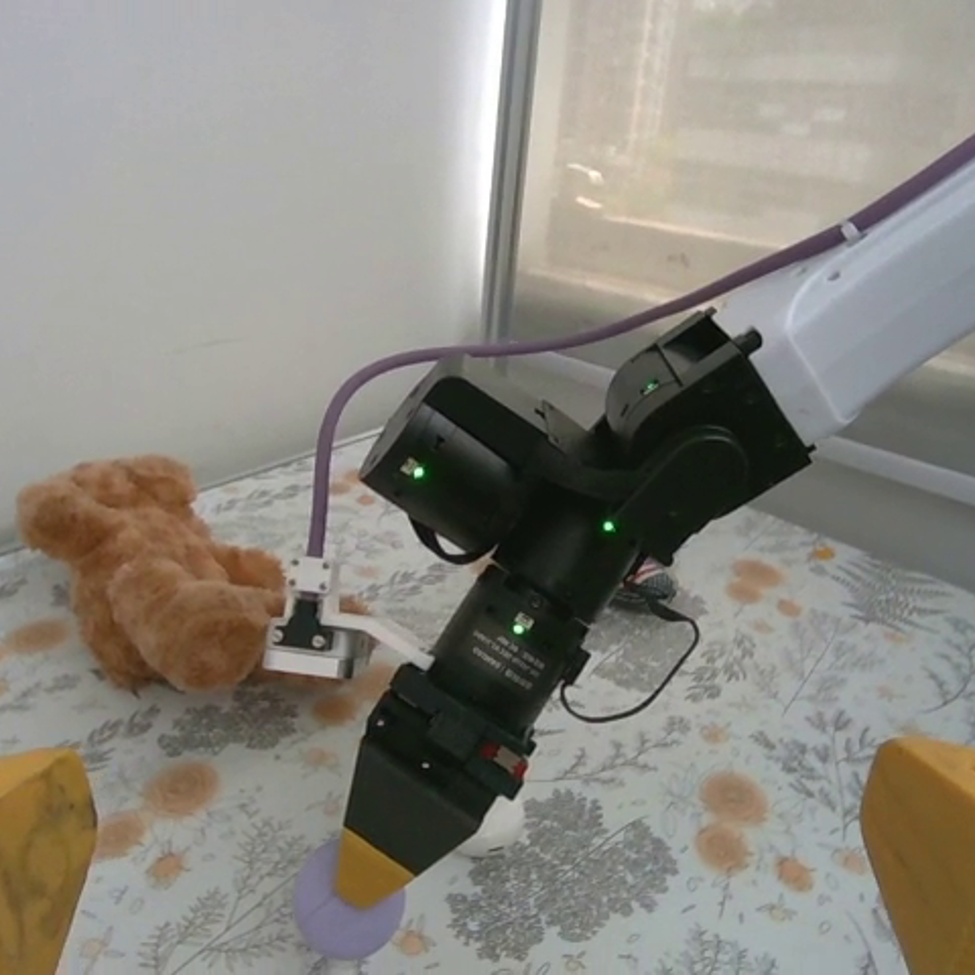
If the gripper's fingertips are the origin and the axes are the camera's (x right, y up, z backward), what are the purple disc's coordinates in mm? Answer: [-52, -157, -248]
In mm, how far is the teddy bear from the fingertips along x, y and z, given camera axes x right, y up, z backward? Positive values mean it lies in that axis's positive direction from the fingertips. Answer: [-164, -31, -358]
